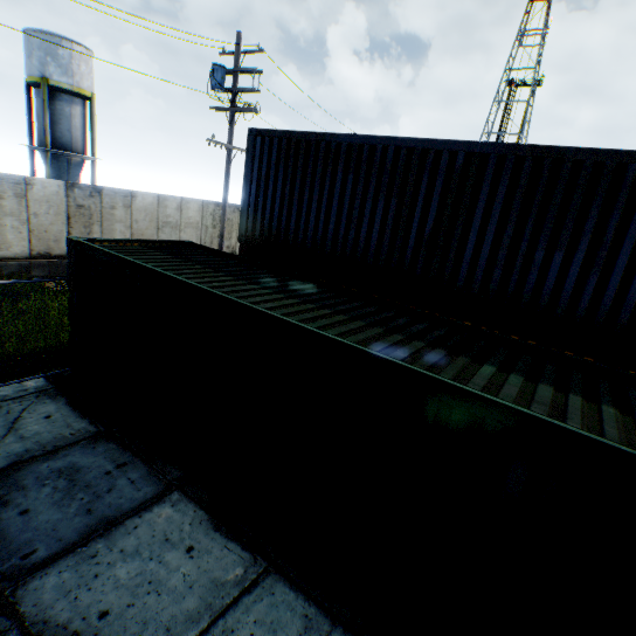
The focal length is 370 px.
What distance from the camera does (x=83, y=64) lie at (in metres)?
28.5

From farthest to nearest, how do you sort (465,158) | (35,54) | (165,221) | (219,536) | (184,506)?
(35,54) → (165,221) → (465,158) → (184,506) → (219,536)

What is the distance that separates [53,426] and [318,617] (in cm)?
543

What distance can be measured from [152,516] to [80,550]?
2.73 feet

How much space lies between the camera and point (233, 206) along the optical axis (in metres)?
21.2

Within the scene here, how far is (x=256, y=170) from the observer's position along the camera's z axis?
10013mm

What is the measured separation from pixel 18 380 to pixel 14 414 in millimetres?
965

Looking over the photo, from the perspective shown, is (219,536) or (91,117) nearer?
(219,536)

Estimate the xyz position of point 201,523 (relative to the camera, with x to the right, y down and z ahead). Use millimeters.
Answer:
(-1572, 2793, 5248)

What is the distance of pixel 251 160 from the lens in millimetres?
9986

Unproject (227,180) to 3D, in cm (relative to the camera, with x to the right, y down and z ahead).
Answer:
(-355, -547, 1502)

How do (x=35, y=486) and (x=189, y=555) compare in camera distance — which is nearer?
(x=189, y=555)

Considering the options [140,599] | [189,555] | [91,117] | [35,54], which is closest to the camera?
[140,599]

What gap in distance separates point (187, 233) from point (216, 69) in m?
7.94

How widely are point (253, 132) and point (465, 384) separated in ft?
28.8

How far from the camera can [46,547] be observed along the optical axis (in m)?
4.67

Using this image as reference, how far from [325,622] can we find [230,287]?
15.1ft

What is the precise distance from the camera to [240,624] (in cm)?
409

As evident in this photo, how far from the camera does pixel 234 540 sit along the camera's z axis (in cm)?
505

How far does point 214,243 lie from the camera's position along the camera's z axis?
823 inches

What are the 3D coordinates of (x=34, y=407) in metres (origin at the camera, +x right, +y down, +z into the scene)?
(-5.16, 1.62, 7.20)

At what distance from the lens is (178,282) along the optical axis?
18.6 feet
